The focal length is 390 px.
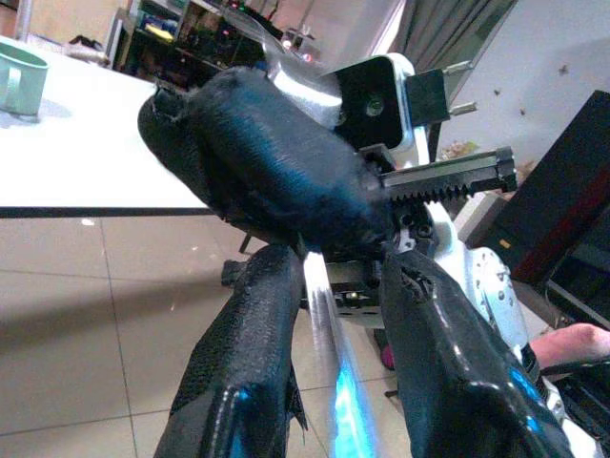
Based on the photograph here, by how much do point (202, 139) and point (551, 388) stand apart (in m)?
0.278

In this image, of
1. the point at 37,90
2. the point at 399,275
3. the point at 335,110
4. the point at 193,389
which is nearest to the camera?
the point at 193,389

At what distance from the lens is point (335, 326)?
10.1 centimetres

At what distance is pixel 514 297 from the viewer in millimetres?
237

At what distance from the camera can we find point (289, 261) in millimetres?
90

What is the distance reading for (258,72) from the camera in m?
0.104

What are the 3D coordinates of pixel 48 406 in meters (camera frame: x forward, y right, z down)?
(0.854, -0.571, 0.382)

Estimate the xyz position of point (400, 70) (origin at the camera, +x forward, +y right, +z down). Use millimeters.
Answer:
(152, 36, -64)

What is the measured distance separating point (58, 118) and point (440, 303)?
654 millimetres

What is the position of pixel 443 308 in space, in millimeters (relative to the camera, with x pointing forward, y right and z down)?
(70, 24, 14)

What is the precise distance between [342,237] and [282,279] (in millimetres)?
33

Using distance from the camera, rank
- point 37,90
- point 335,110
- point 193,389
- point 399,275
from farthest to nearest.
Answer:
point 37,90 > point 335,110 > point 399,275 > point 193,389

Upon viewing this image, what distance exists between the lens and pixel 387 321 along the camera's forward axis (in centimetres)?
8.8

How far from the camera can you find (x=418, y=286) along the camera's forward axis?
0.251 feet

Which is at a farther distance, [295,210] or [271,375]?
[295,210]

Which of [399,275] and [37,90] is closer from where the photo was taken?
[399,275]

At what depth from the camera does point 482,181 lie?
0.400 ft

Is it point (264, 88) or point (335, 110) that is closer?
point (264, 88)

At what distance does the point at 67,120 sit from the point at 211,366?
0.643 meters

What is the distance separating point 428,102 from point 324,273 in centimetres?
8.6

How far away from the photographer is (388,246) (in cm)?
13.3

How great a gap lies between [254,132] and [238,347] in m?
0.050

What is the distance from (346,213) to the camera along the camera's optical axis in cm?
10.6
